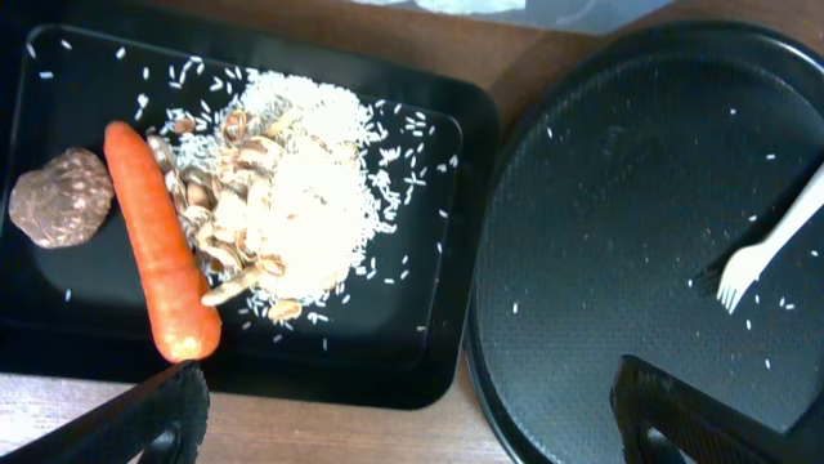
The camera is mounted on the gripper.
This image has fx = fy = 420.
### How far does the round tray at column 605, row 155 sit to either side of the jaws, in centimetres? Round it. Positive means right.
+13

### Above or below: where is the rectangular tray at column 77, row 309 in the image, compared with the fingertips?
above

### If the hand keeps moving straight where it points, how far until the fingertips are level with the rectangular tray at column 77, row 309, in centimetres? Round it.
12

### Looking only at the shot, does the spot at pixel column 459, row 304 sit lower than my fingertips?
no

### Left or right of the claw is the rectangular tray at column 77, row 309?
left

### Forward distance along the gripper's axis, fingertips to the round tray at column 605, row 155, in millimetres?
214

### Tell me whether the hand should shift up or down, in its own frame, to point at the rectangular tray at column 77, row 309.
down

